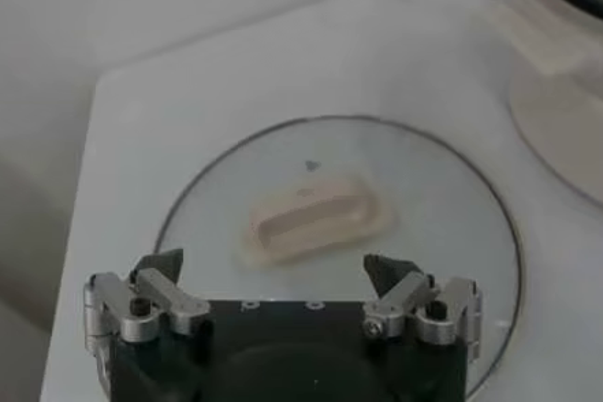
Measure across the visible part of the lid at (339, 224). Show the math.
Actual size ≈ 26.9 cm
Endpoints: (200, 174), (519, 289)
Size in the image = √((519 − 200)² + (289 − 174)²) = 339 px
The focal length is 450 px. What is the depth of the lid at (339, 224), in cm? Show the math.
Depth = focal length × actual size / size in the image = 450 × 26.9 / 339 = 35.7 cm
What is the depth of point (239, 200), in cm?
39.6
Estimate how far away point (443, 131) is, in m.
0.387
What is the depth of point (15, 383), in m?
0.659
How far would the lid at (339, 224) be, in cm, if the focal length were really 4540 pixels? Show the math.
Depth = focal length × actual size / size in the image = 4540 × 26.9 / 339 = 360.3 cm
